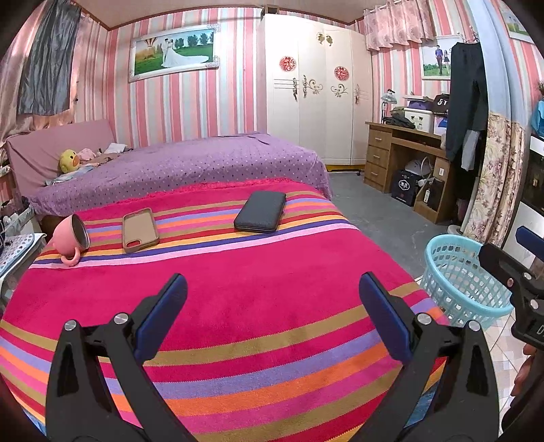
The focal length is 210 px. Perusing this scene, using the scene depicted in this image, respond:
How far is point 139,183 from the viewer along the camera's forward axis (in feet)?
3.085

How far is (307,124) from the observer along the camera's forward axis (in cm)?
240.4

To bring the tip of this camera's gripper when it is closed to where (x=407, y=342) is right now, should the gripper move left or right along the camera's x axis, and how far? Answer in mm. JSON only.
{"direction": "right", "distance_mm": 49}

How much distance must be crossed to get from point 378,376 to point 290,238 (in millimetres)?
251

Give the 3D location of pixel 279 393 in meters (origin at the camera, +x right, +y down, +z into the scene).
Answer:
(0.007, 0.150, 0.132)

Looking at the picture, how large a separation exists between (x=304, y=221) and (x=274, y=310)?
0.696 ft

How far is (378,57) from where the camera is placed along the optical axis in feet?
6.751

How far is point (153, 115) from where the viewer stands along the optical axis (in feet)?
7.751

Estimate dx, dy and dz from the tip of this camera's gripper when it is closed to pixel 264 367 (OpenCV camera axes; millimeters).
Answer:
(-6, 102, 25)

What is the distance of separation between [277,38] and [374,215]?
7.417ft

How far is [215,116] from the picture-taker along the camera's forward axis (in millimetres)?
2631

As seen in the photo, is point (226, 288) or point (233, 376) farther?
point (226, 288)

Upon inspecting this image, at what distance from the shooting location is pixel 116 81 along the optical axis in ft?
6.263

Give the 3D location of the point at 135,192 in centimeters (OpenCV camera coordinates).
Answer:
(-72.6, -12.7, 94.9)

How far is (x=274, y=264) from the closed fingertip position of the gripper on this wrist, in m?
0.163

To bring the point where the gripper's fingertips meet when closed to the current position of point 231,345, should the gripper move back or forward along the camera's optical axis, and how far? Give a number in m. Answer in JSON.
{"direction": "forward", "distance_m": 0.044}

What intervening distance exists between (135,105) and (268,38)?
6.523 ft

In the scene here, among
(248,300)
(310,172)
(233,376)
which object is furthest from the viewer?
(310,172)

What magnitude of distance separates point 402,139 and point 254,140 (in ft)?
4.780

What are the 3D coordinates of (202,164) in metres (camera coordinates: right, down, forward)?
(-0.369, -0.275, 1.054)

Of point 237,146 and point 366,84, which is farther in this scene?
point 366,84

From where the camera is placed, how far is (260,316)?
8.24 inches

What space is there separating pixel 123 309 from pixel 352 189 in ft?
7.332

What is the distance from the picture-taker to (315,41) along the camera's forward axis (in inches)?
75.96

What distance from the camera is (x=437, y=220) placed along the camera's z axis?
1.378 meters

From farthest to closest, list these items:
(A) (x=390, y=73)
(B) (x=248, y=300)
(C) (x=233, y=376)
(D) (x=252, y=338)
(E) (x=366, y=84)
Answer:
(E) (x=366, y=84)
(A) (x=390, y=73)
(B) (x=248, y=300)
(D) (x=252, y=338)
(C) (x=233, y=376)

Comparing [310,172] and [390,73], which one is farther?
[390,73]
